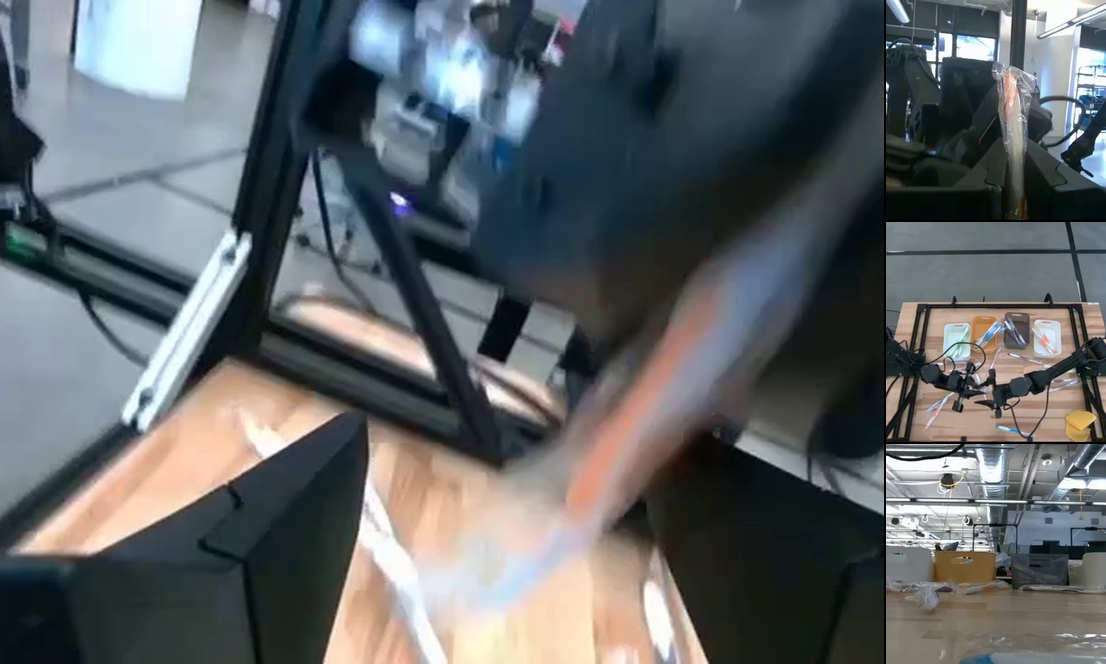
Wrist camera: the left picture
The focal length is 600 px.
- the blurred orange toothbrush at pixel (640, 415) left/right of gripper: right
